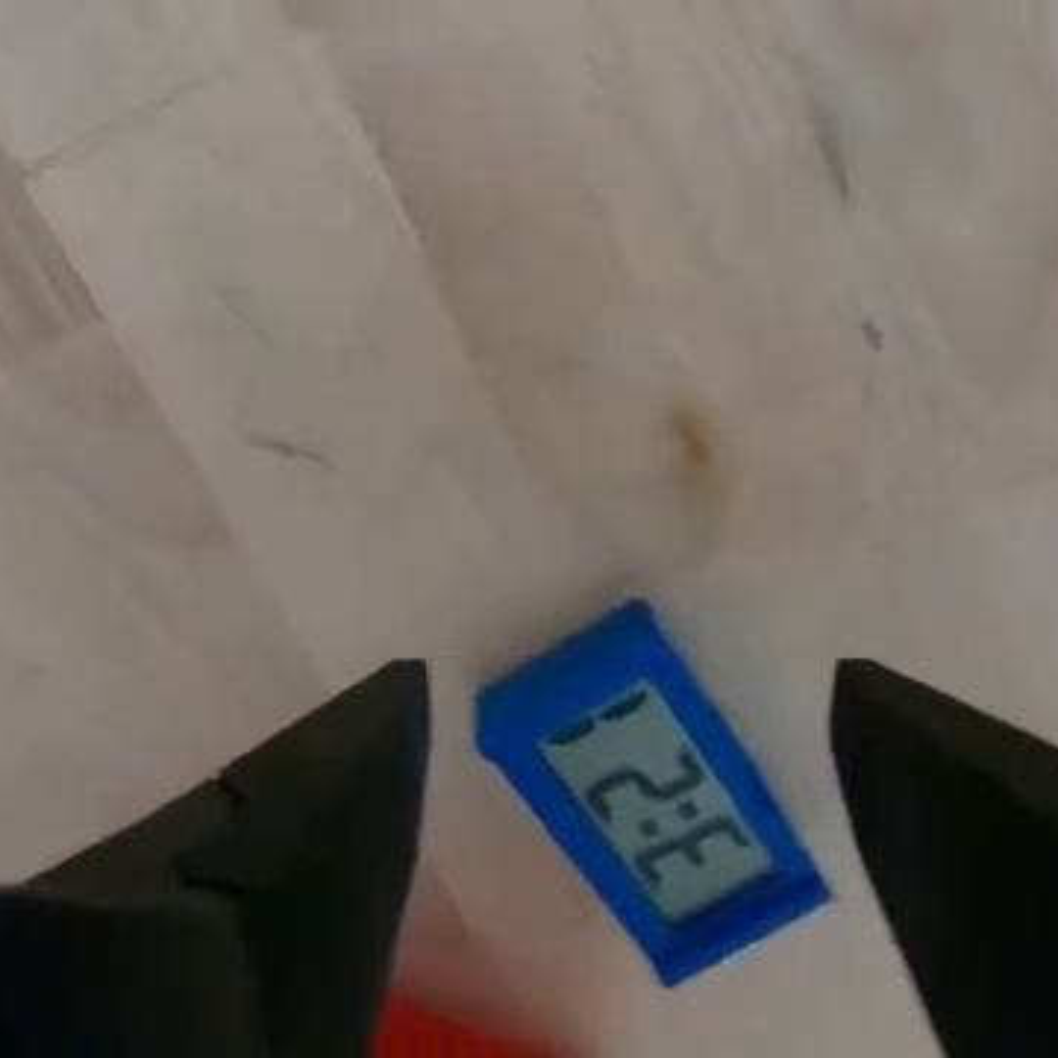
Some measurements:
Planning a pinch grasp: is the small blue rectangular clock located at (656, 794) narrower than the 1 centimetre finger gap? no
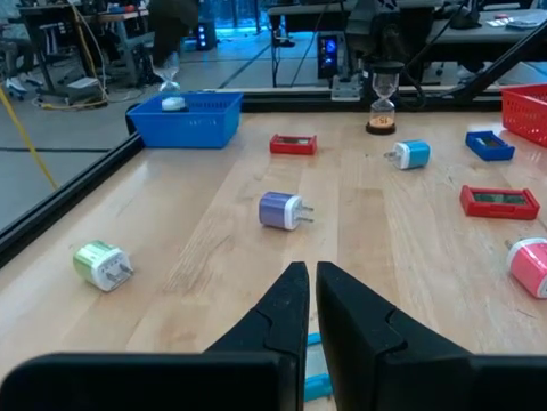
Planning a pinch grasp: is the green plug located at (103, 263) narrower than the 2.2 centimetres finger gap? no
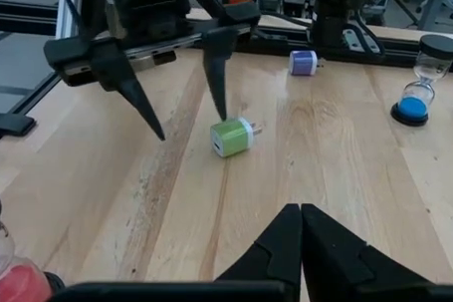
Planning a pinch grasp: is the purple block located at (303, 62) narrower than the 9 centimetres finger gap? yes
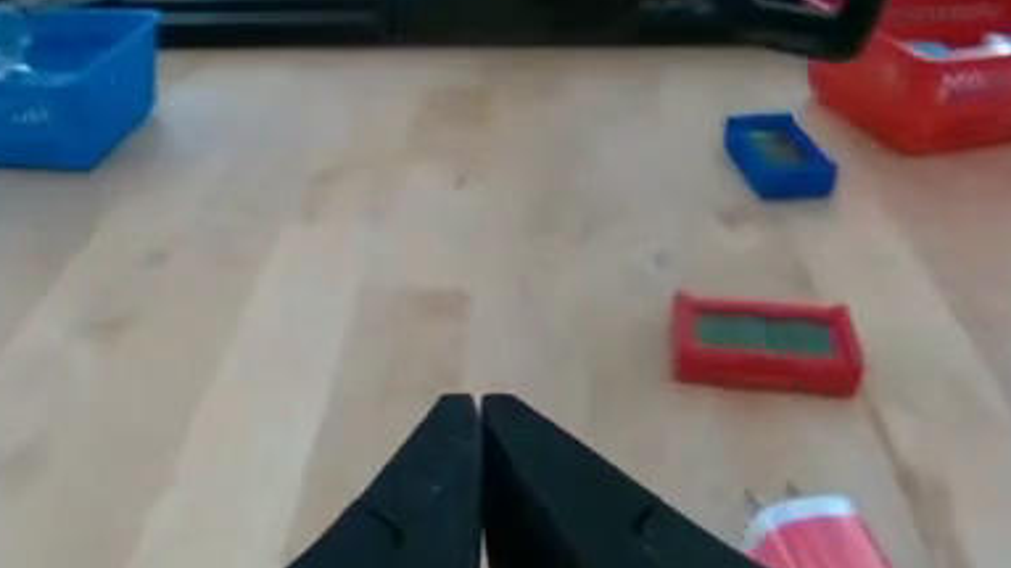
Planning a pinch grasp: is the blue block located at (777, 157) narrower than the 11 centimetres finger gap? yes
